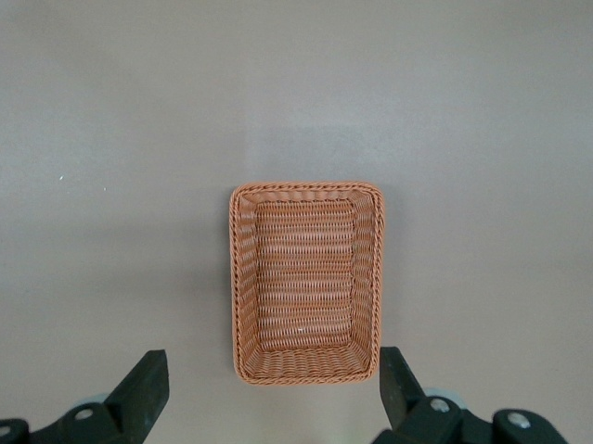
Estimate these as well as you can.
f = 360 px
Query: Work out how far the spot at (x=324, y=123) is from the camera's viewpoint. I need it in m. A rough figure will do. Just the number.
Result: 0.60
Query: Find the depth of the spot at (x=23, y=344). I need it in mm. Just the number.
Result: 639
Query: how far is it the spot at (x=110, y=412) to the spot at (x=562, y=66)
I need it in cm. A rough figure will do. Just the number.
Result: 77
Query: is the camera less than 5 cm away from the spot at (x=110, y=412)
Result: No
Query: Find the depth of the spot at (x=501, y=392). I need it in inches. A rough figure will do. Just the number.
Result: 27
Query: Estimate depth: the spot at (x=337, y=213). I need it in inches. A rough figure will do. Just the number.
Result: 24
